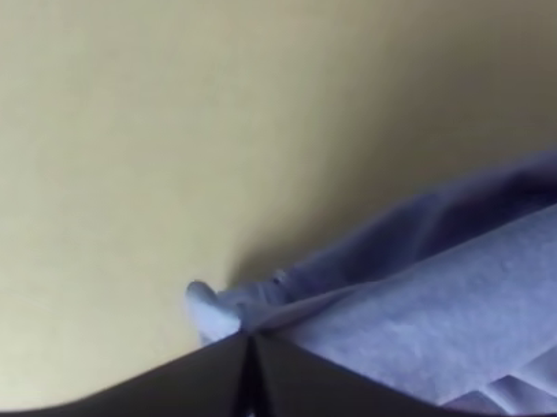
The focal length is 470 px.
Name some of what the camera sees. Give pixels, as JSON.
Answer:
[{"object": "shirt", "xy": [502, 283]}]

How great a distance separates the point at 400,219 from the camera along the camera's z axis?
0.220 meters

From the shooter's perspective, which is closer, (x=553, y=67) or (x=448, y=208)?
(x=448, y=208)

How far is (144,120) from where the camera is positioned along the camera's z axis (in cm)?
24.8

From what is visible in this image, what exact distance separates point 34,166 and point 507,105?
0.273 metres

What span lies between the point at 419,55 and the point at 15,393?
0.966ft

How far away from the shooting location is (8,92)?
257 mm

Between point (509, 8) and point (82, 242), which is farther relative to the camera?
point (509, 8)

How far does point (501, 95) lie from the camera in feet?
0.814

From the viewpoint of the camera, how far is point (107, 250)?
23.0cm

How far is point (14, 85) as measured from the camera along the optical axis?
258mm

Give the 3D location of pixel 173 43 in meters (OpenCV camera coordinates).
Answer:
(-0.061, -0.097, 0.260)

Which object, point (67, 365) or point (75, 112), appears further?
point (75, 112)

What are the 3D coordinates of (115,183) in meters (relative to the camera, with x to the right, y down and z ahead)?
(-0.086, -0.013, 0.239)

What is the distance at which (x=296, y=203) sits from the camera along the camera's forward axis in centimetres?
23.4

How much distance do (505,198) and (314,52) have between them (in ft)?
0.428

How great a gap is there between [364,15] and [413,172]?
0.101 metres

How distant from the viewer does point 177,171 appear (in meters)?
0.240
